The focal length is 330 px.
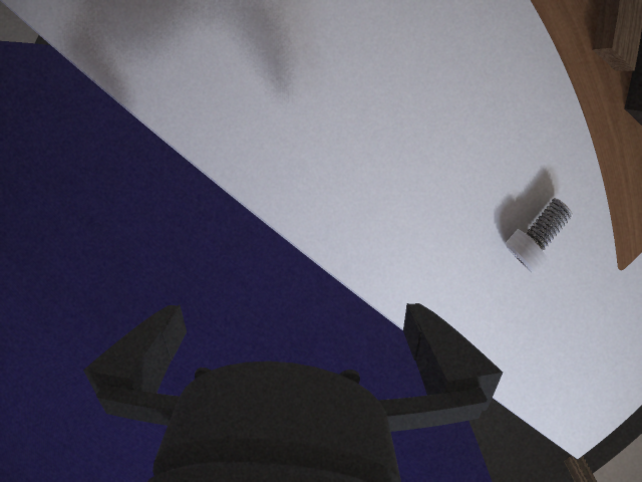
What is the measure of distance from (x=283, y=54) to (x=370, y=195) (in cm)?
10.1

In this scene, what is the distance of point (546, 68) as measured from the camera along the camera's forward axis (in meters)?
0.165

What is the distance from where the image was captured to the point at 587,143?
183 millimetres

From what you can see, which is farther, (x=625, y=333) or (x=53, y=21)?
(x=625, y=333)

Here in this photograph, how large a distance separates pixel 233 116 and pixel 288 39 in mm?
57

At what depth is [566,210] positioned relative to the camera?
18.1cm

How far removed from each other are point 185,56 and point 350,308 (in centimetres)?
61.3

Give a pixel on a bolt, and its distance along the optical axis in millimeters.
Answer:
(539, 236), 190 millimeters

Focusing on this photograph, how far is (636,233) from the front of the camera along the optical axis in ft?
0.692

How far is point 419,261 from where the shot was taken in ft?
0.720

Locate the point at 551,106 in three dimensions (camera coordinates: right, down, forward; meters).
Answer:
(0.159, -0.092, 0.175)

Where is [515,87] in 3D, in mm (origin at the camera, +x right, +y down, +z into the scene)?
(126, -99, 172)

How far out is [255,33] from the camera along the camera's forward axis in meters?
0.163

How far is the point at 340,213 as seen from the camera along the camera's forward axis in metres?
0.206

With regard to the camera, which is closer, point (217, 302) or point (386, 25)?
point (386, 25)

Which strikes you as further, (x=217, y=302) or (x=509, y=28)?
(x=217, y=302)

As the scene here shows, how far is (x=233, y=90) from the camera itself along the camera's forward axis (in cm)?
17.6

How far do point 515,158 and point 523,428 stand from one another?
2.203 metres
